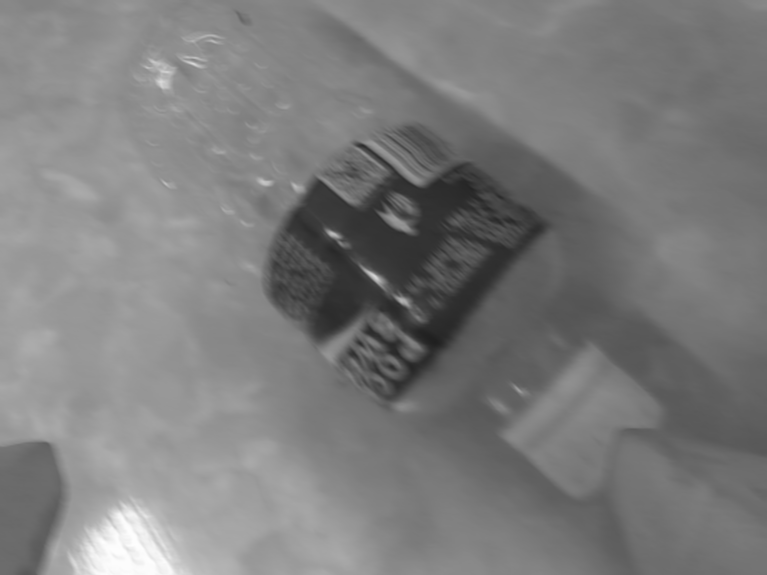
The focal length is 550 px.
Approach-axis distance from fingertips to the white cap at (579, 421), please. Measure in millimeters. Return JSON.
{"estimate_mm": 20}
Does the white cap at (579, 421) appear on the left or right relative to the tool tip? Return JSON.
{"estimate": "right"}
